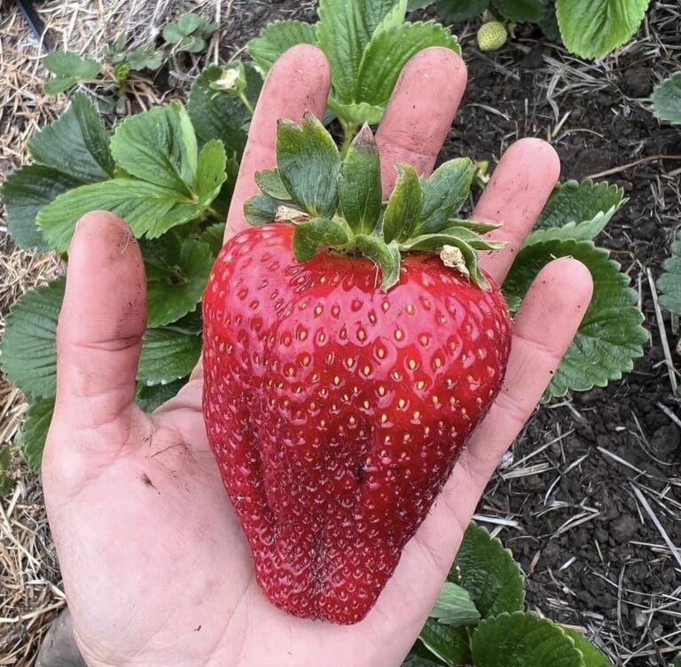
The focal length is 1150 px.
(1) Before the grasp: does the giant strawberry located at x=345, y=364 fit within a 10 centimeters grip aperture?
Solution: yes
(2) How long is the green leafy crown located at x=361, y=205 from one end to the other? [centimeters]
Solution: approx. 6 centimeters
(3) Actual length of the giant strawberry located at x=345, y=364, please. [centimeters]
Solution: approx. 12 centimeters
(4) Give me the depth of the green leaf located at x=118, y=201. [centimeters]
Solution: approx. 41 centimeters
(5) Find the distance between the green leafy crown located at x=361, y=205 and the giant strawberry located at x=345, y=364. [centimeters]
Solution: approx. 4 centimeters
